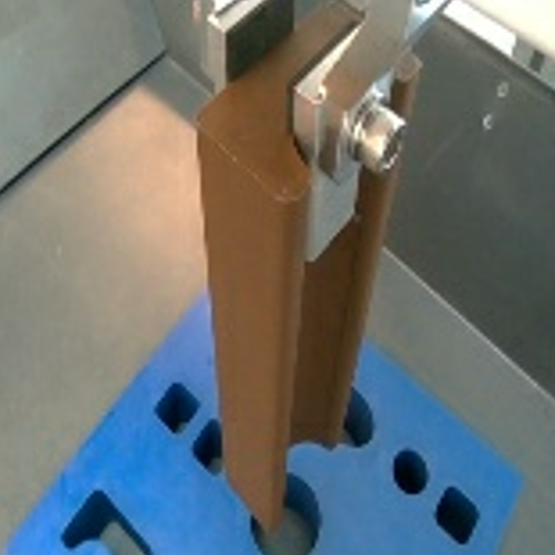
Would the point at (349, 506) be more than 0.15 metres from the camera in this shot?
yes
Would the point at (320, 467) be more than 0.2 metres from the camera in this shot?
yes
Would the point at (445, 495) be more than 0.2 metres from the camera in this shot?
yes
Would the point at (55, 306) be more than 0.7 metres from the camera in this shot?
no
Would the point at (381, 116) be more than 0.2 metres from the camera in this shot?
no
